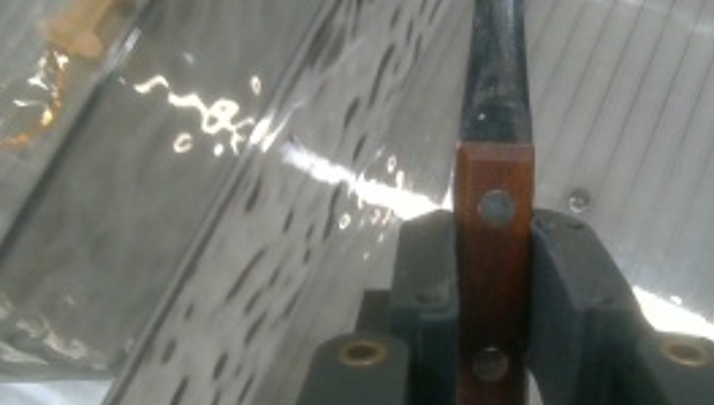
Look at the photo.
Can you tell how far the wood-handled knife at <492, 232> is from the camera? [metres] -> Approximately 0.080 m.
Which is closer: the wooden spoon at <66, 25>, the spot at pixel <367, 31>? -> The spot at pixel <367, 31>.
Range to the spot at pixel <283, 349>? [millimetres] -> Approximately 205 mm.
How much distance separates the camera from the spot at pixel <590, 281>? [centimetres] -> Approximately 6.9 cm.
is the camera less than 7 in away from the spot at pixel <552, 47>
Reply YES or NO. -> NO.
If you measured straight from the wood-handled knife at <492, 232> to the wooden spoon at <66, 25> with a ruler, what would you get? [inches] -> Approximately 8.7 in.
